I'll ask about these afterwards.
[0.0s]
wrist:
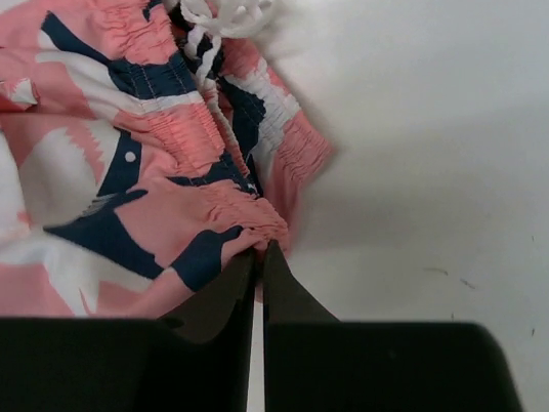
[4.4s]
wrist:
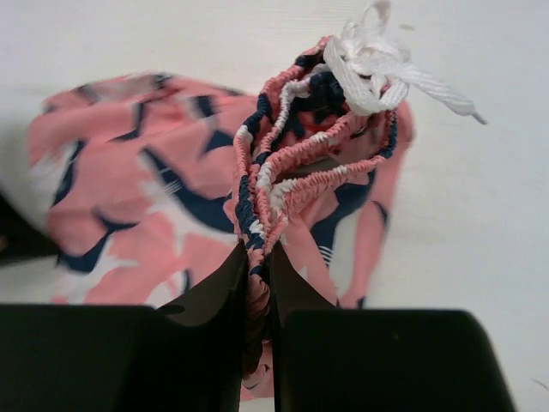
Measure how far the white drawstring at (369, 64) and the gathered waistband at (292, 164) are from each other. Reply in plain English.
It comes to 5.6 centimeters.
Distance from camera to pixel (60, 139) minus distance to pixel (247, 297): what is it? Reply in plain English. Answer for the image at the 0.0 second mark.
11.2 centimeters more distance.
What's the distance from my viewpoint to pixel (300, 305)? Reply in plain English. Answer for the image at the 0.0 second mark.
The depth is 8.7 centimeters.
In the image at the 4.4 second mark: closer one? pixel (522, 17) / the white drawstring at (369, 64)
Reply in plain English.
That would be the white drawstring at (369, 64).
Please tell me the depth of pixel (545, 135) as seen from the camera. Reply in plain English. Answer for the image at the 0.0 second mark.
That's 21.2 centimeters.
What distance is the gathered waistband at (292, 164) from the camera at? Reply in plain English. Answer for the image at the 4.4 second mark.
Approximately 15.2 centimeters.
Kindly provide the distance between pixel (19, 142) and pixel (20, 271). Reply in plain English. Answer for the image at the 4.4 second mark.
Somewhere around 13.9 centimeters.
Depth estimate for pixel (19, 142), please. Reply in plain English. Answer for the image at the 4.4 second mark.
Pixel (19, 142) sits about 35.7 centimeters away.
